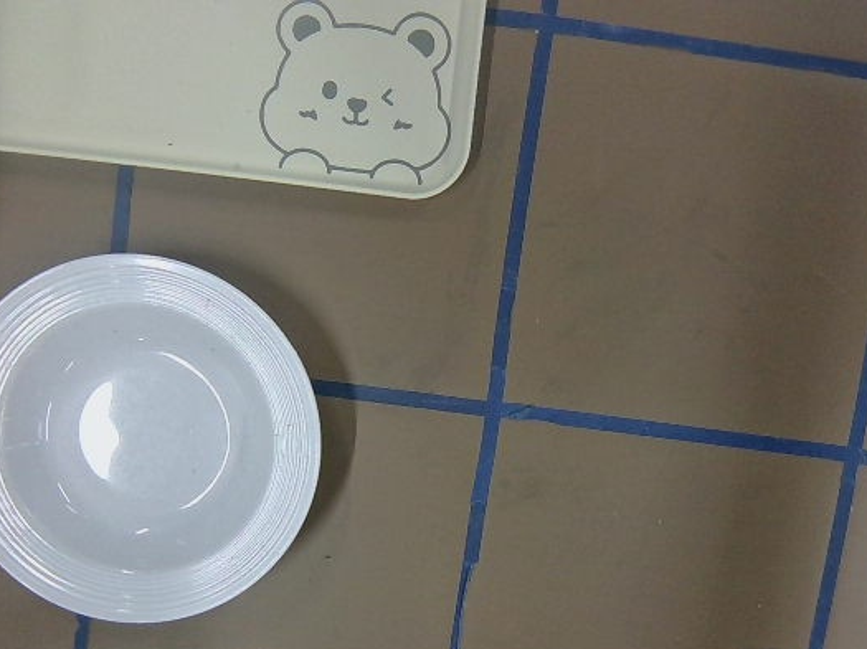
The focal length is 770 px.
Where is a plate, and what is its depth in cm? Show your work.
Pixel: (134, 438)
Endpoints: (132, 255), (132, 623)
Apparent size = 623 - 255 = 368 px
True size: about 22.4 cm
Depth = focal length * true size / apparent size = 770 * 22.4 / 368 = 46.9 cm
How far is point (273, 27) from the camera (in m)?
0.461
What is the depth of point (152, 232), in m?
0.475
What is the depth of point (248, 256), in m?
0.478
